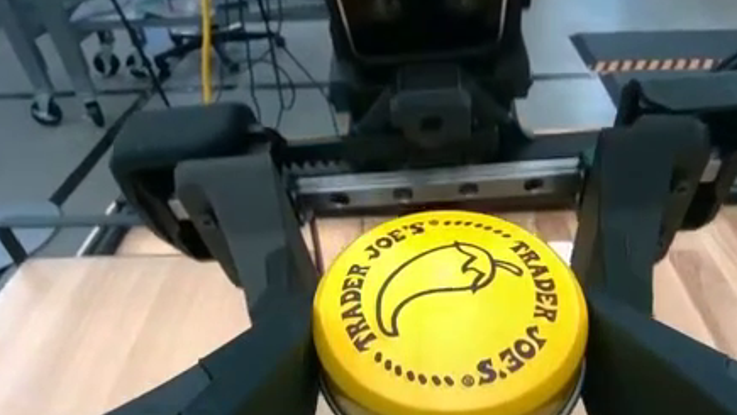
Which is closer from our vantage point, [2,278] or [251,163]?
[251,163]

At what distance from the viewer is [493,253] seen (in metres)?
0.099

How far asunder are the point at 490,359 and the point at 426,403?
0.012 metres

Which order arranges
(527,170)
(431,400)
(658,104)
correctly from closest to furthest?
1. (431,400)
2. (658,104)
3. (527,170)

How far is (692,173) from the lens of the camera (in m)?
0.138

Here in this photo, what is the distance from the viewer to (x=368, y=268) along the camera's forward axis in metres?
0.098

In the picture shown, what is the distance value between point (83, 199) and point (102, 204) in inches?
3.66

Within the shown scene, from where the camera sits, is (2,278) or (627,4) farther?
(627,4)

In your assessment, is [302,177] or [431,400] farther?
[302,177]

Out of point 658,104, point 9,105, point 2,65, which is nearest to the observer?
point 658,104

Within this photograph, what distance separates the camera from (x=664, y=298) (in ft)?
1.618

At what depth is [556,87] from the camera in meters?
2.423

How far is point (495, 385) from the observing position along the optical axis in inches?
3.15

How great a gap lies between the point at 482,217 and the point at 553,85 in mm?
2534

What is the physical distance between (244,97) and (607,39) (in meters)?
1.890

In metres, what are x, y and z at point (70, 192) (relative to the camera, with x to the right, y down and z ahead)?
(-1.067, -0.053, 2.031)

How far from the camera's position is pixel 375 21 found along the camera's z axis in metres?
0.147

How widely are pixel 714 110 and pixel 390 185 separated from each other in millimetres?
90

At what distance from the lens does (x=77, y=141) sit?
2.327m

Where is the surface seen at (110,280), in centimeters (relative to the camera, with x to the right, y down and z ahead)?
(-16.1, 4.6, 35.2)

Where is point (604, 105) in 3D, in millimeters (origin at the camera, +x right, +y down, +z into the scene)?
(992, -427, 2258)

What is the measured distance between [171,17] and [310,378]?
2313mm

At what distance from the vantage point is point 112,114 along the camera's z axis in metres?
2.495
